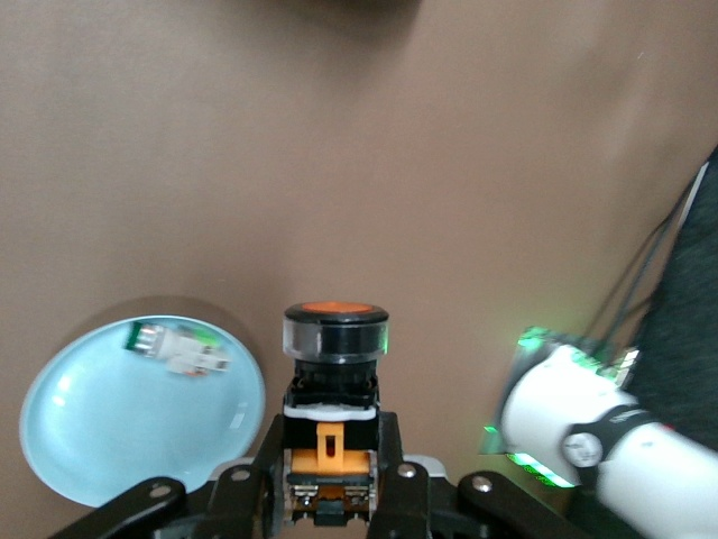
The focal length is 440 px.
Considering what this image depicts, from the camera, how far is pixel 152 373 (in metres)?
0.378

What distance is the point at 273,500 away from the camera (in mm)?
126

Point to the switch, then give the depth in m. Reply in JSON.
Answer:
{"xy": [332, 337], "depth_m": 0.135}

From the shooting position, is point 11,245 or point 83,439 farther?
point 83,439

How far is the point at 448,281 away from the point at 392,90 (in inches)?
8.50

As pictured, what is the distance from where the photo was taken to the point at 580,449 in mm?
504

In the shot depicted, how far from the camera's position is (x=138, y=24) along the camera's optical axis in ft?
1.025

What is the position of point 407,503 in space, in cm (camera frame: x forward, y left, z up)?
(10.0, -1.0, -5.3)

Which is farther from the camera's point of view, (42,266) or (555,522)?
(42,266)

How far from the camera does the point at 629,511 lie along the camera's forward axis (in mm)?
454

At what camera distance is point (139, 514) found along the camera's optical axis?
99 millimetres

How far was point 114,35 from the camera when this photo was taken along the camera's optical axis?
0.308m

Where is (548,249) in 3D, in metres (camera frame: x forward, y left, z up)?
(0.563, -0.240, 0.031)

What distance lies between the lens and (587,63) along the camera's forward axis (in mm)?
508

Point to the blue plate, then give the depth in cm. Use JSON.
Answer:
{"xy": [102, 431], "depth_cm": 37.2}

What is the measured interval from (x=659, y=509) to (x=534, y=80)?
465 mm

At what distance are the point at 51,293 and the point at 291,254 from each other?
0.632 feet

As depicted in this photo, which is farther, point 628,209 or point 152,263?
point 628,209

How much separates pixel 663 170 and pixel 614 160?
11.5 centimetres
